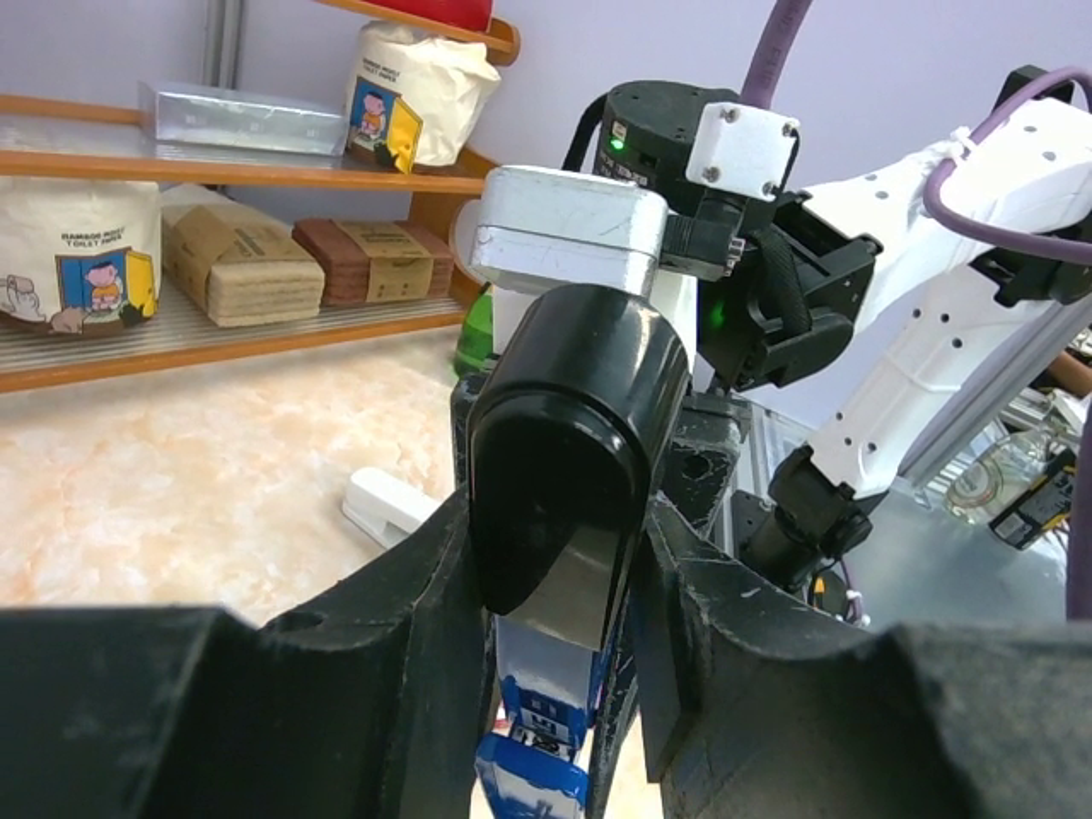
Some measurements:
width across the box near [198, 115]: 4.6cm
